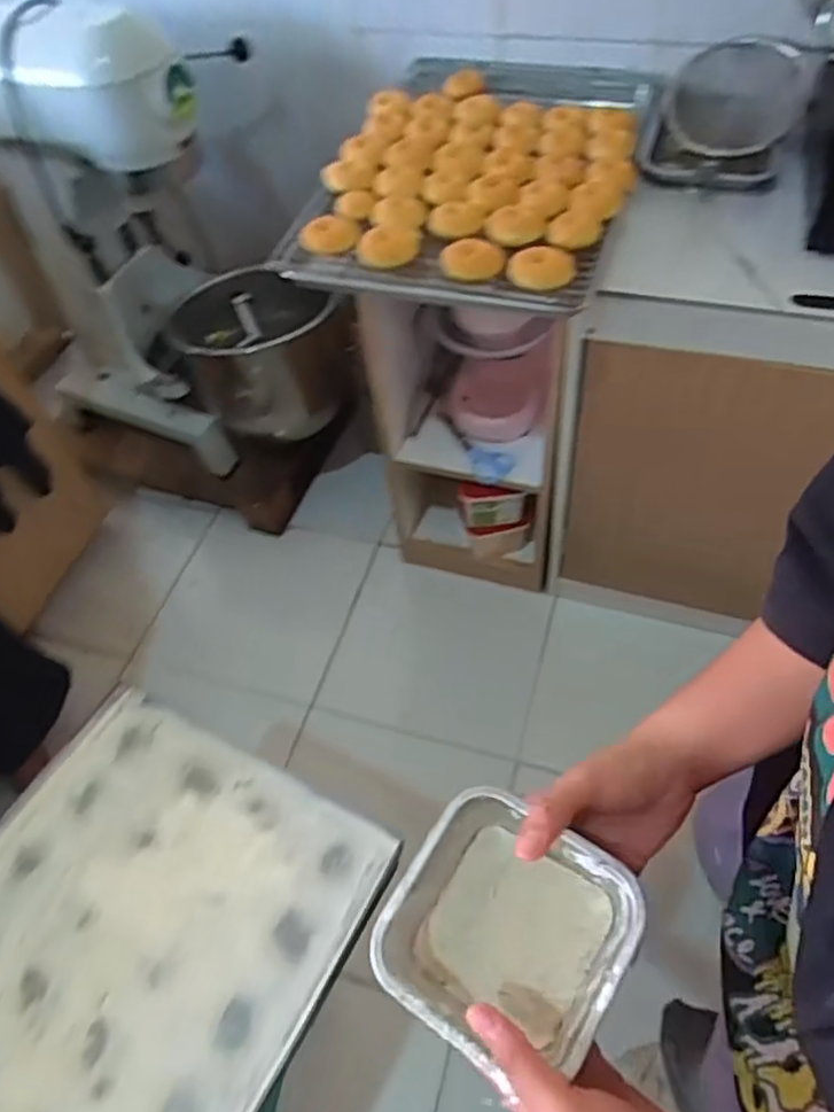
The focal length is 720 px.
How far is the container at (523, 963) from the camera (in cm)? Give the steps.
Opposite edges: (580, 836), (451, 1047)
Actual span ≈ 14.0 cm
Span in the image = √((580 − 451)² + (1047 − 836)²) = 247 px
Distance = focal length × actual span / span in the image = 720 × 14.0 / 247 = 40.8 cm
